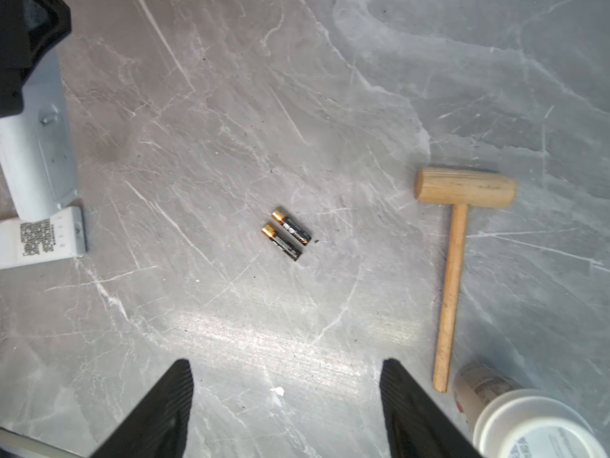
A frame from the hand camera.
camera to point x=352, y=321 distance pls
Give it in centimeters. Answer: 26.6 cm.
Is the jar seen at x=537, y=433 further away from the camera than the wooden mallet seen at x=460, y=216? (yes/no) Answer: No.
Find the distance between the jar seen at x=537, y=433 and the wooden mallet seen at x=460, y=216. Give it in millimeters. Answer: 140 mm.
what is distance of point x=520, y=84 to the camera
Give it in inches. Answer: 9.8 in.
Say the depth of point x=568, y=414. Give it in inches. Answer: 7.2 in.
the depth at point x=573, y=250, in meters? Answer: 0.250 m.
